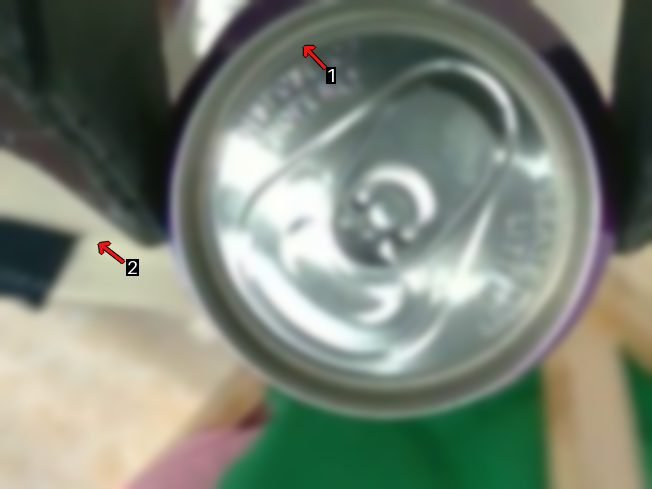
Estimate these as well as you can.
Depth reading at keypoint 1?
12.4 centimeters
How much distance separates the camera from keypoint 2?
34.1 centimeters
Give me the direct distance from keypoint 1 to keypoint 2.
23.1 centimeters
